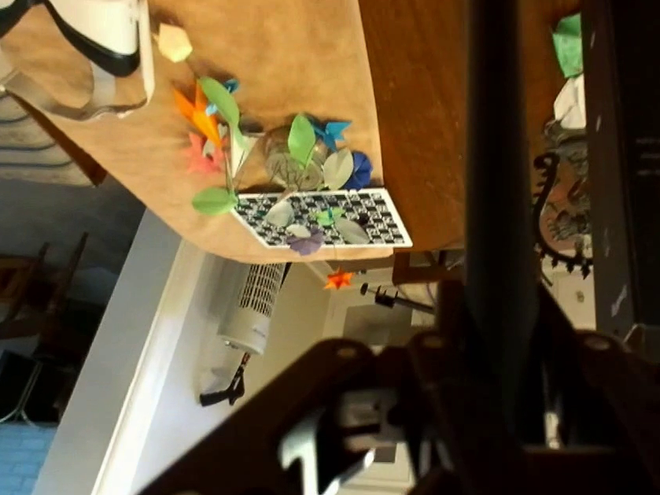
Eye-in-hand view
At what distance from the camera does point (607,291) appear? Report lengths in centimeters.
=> 31.4 centimeters
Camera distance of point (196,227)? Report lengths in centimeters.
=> 108.9 centimeters
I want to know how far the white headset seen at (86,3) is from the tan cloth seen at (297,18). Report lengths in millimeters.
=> 215 millimeters
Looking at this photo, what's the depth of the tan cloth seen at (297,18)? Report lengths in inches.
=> 26.2 inches
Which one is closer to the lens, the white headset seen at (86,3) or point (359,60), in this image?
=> the white headset seen at (86,3)
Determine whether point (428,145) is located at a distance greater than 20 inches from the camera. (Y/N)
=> Y
